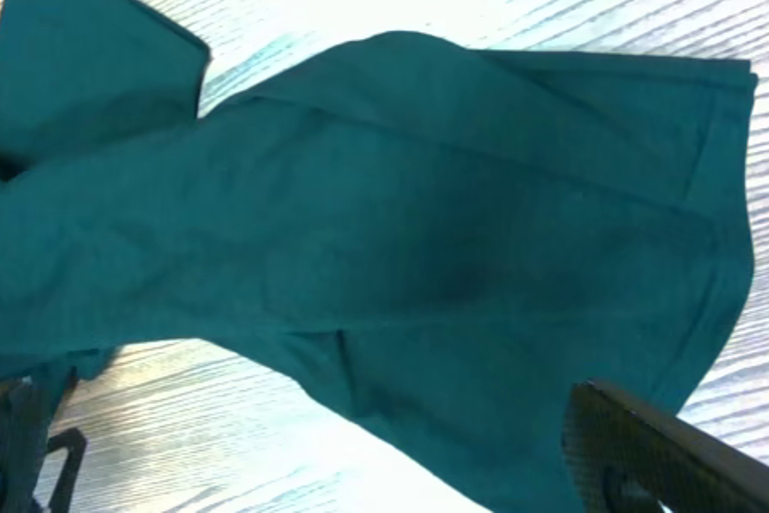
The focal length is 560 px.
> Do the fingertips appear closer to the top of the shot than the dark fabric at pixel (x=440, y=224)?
No.
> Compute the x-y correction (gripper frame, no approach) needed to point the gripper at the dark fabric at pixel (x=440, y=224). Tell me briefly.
Shift 83 mm to the right and 85 mm down.
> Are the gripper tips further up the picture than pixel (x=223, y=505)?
Yes.
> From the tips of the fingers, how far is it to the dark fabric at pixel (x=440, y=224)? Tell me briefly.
About 268 mm from the dark fabric at pixel (x=440, y=224).
